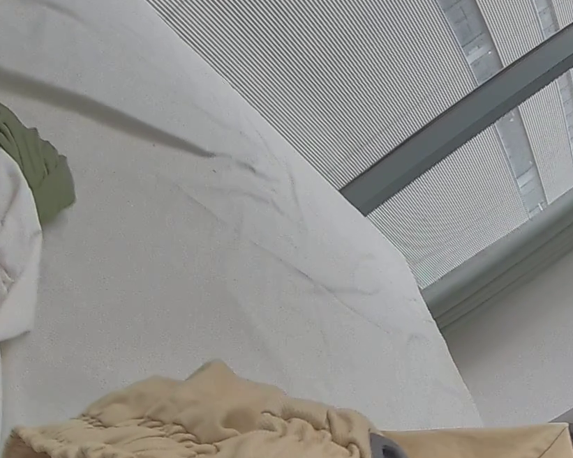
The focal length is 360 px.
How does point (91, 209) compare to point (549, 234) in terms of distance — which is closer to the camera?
point (91, 209)

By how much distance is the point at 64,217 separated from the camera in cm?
29.9

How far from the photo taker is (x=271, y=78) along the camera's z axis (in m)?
1.185

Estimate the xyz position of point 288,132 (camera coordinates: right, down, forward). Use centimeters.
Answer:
(0.3, -35.7, 132.9)

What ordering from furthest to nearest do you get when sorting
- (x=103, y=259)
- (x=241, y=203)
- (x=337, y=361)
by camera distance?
(x=241, y=203) > (x=337, y=361) > (x=103, y=259)

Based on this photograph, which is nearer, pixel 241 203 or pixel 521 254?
pixel 241 203

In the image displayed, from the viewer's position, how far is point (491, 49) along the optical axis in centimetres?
120.9

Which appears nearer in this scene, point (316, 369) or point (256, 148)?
point (316, 369)

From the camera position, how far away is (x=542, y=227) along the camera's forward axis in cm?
156.9

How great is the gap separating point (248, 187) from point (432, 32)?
99.0 cm

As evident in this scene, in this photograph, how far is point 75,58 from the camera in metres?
0.435

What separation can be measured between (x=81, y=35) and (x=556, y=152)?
1.877m

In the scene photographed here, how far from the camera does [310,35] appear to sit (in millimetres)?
1114

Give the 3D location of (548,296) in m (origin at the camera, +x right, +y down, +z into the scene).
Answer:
(1.460, 0.372, 1.676)

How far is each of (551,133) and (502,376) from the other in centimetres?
130.8

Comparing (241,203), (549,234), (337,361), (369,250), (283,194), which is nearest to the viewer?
(337,361)

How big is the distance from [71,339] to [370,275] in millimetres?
818

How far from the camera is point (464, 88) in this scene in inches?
51.71

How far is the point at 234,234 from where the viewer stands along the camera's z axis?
0.519 meters

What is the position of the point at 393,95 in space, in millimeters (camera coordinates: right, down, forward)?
(397, -517, 1296)

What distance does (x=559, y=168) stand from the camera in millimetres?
1506

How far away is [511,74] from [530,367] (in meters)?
1.491

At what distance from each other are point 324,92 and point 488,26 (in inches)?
27.32
